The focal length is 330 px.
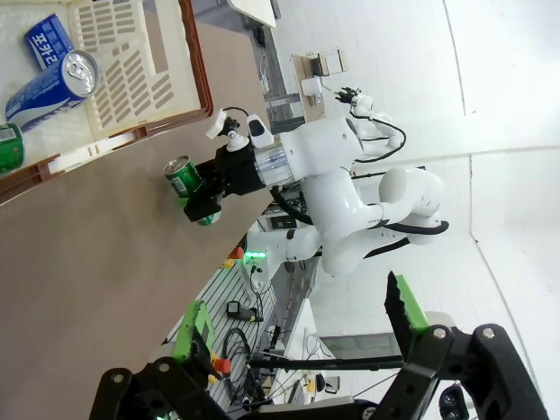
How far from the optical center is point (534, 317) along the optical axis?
271.5 cm

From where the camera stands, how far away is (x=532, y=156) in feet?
12.479

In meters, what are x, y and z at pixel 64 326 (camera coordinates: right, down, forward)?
(-0.278, 0.149, 0.338)

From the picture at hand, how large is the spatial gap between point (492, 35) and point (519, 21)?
51.7 cm

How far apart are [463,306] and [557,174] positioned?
2.774 metres

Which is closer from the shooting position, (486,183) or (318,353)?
(318,353)

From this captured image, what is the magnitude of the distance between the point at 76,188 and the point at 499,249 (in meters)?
5.030

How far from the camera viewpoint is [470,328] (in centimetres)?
305.7

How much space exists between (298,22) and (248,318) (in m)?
4.091

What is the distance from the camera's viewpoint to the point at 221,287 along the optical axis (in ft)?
3.291

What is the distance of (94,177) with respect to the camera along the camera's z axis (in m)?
0.422

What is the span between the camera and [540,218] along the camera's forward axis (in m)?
4.124

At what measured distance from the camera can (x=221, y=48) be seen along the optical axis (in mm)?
852

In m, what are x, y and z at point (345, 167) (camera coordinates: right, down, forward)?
(0.110, -0.072, 0.541)

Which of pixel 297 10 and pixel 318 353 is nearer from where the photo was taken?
pixel 318 353

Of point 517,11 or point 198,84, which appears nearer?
point 198,84

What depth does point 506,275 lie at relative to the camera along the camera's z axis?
3.491 meters

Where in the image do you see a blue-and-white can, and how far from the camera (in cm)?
[53, 83], 24.3 cm
